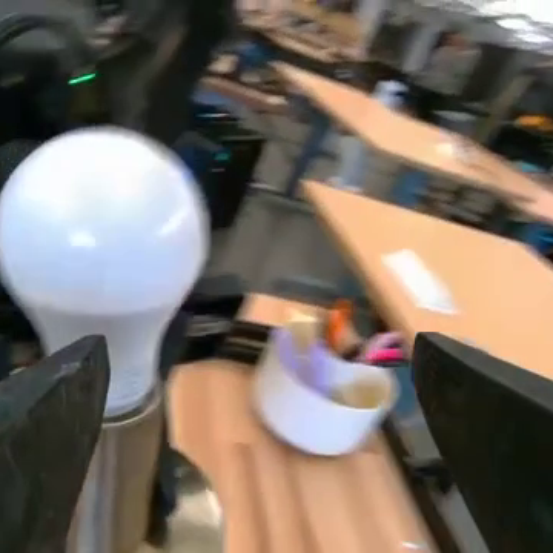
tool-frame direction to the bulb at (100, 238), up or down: up
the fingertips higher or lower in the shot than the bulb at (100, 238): lower
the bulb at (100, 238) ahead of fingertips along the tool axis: 1 inch
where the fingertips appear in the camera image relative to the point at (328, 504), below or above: above
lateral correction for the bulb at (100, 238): left
